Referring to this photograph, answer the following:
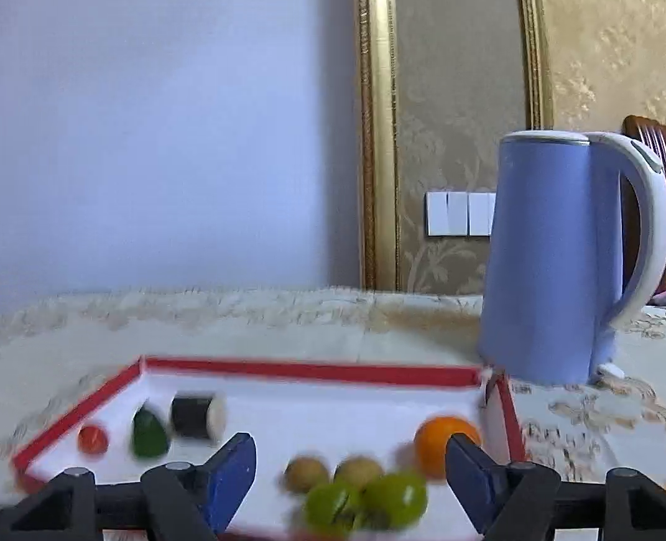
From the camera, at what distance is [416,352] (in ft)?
1.576

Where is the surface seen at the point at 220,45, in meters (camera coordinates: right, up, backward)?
(-0.258, 0.523, -0.964)

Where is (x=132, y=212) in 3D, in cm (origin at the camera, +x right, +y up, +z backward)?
(-47.4, 14.7, -103.3)

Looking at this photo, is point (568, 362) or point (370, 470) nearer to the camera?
point (370, 470)

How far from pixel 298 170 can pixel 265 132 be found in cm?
11.5

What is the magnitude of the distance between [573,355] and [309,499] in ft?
0.939

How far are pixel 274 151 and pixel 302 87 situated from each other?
15.7 cm

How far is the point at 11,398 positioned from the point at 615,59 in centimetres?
132.9

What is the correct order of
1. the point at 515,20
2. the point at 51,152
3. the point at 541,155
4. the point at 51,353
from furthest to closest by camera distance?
the point at 51,152 > the point at 515,20 > the point at 51,353 > the point at 541,155

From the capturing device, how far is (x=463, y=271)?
964mm

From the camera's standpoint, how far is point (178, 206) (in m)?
1.031

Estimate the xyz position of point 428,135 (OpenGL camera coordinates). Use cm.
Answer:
(19.1, 28.0, -91.4)

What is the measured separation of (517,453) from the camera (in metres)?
0.248

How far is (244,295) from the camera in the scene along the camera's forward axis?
73.3cm

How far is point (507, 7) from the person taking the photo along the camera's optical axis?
0.856m

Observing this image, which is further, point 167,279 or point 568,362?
point 167,279

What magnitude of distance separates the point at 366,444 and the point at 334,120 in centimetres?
82.1

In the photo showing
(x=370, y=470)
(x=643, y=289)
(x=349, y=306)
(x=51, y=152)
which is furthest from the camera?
(x=51, y=152)

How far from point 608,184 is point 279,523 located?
37.4 cm

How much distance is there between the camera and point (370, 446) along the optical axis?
1.021 feet

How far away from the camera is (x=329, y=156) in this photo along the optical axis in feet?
3.315

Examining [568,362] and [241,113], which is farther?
[241,113]

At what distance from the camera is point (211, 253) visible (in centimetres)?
105.0
